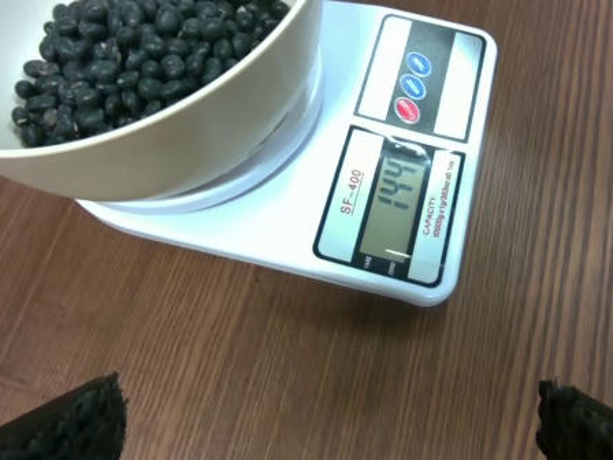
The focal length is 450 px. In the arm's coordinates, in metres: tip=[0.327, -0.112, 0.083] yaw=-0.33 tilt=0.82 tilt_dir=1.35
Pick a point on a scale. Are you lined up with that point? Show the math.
Scale: pixel (338, 210)
Where the gripper would land, going straight down: (368, 409)
Error right in the image ~ -0.011 m
Error up in the image ~ 0.083 m
Image right, in the arm's axes = (cos(yaw), sin(yaw)) = (cos(-0.33), sin(-0.33)) = (0.946, -0.324)
Image up, in the arm's axes = (-sin(yaw), cos(yaw)) = (0.324, 0.946)
Move = error right * image right + error up * image up = -0.011 * (0.946, -0.324) + 0.083 * (0.324, 0.946) = (0.016, 0.082) m
Goal = tip + move = (0.327, -0.112) + (0.016, 0.082) = (0.343, -0.030) m
Distance to move = sqrt(0.016**2 + 0.082**2) = 0.084 m
Lined up (within 0.02 m)? 0.084 >= 0.02, so no
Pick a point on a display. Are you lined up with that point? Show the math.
Display: pixel (402, 171)
Where the gripper would land, going straight down: (368, 409)
Error right in the image ~ 0.018 m
Error up in the image ~ 0.102 m
Image right, in the arm's axes = (cos(yaw), sin(yaw)) = (cos(-0.33), sin(-0.33)) = (0.946, -0.324)
Image up, in the arm's axes = (-sin(yaw), cos(yaw)) = (0.324, 0.946)
Move = error right * image right + error up * image up = 0.018 * (0.946, -0.324) + 0.102 * (0.324, 0.946) = (0.050, 0.091) m
Goal = tip + move = (0.327, -0.112) + (0.050, 0.091) = (0.377, -0.021) m
Distance to move = sqrt(0.050**2 + 0.091**2) = 0.104 m
Lined up (within 0.02 m)? 0.104 >= 0.02, so no
